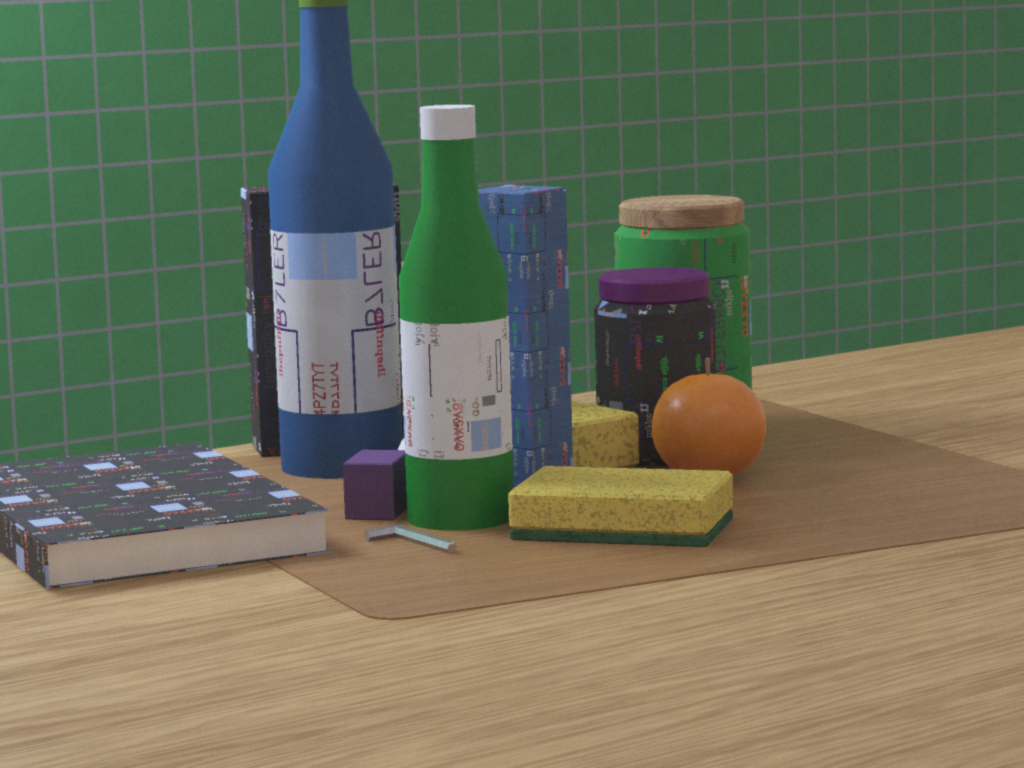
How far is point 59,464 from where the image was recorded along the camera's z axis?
1558mm

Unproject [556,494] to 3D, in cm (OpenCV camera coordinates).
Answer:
(2.4, 5.9, 142.0)

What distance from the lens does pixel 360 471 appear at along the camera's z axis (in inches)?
58.59

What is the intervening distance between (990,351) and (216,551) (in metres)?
0.832

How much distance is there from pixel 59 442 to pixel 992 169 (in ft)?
3.388

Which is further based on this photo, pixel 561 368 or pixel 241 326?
pixel 241 326

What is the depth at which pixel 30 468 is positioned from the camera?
60.96 inches

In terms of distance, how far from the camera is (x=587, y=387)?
2355 mm

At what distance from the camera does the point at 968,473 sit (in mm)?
1572

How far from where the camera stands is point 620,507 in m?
1.410

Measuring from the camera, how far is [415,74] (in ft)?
7.251

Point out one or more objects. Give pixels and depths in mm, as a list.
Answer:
- hex key (410, 537): 1432 mm
- bottle (454, 341): 1442 mm

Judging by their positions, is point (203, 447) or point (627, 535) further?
point (203, 447)

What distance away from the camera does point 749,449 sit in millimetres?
1553

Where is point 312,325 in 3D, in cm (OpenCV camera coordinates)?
(-12.0, -3.5, 159.8)

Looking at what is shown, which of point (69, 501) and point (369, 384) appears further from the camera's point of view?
point (369, 384)

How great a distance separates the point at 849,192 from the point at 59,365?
83.1cm

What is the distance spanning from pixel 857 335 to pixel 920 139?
0.659 feet
